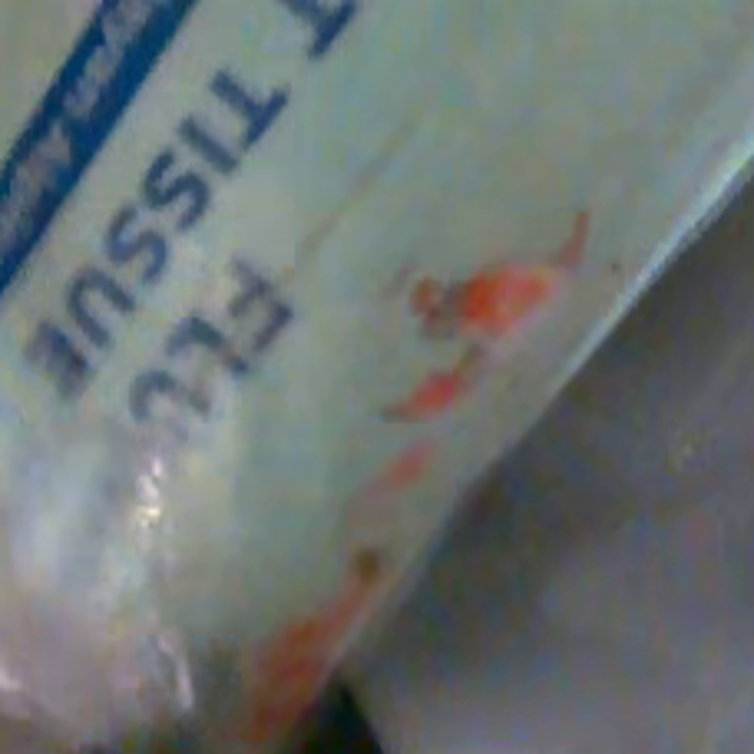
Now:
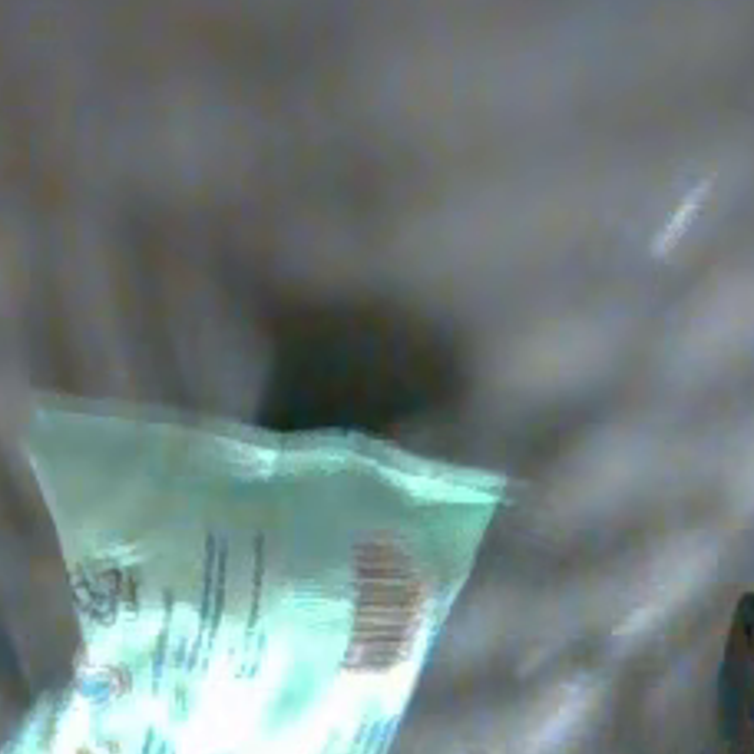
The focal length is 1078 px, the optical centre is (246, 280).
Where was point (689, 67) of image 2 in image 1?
out of view
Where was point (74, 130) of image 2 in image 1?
out of view
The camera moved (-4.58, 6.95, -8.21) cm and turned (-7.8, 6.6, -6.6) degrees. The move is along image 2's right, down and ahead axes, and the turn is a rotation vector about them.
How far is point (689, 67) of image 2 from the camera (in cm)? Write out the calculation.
Same point in image 1: out of view, so can't triangulate
Depth ≈ 18.7 cm
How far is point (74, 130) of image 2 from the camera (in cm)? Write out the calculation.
Same point in image 1: out of view, so can't triangulate
Depth ≈ 21.0 cm
